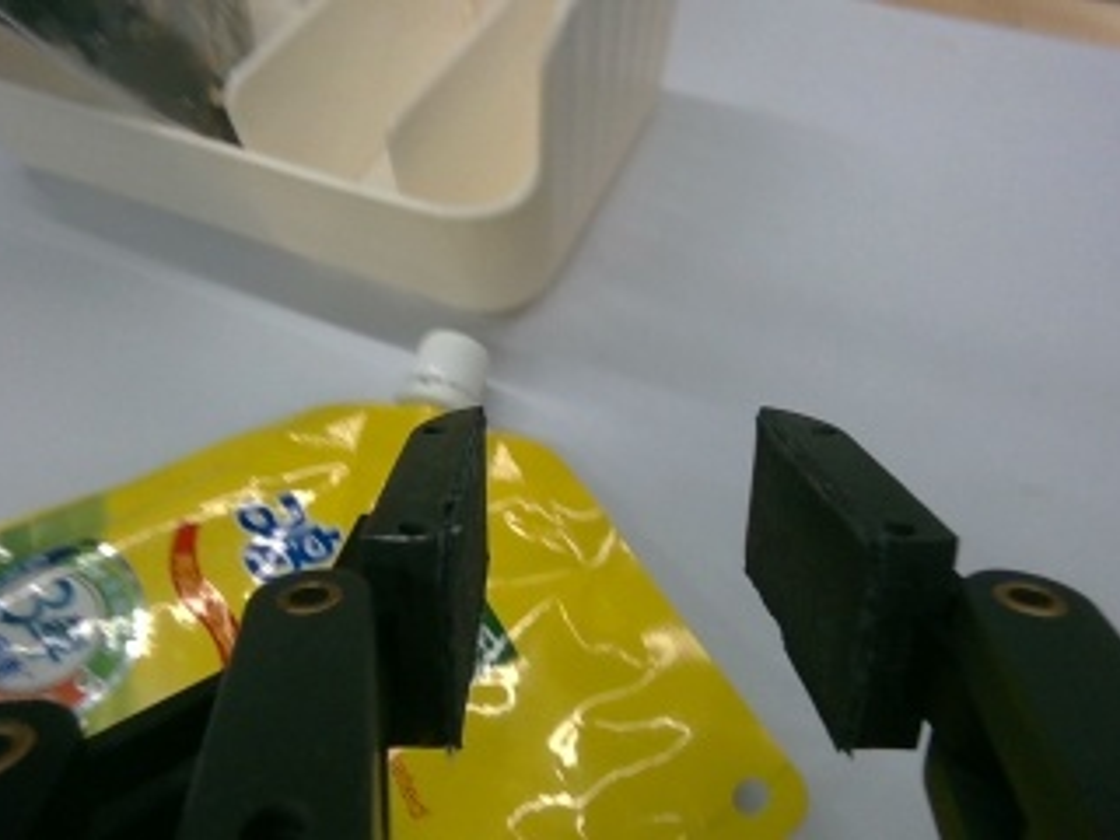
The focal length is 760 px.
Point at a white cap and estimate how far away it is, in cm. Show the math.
Location: (446, 379)
Endpoints: (418, 364), (483, 377)
Apparent size = √((483 − 418)² + (377 − 364)²) = 66 px
Actual size ≈ 1.7 cm
Distance from the camera = focal length × actual size / apparent size = 760 × 1.7 / 66 = 19.6 cm
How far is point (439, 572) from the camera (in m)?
0.072
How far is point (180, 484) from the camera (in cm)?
18.7
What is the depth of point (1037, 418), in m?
0.205
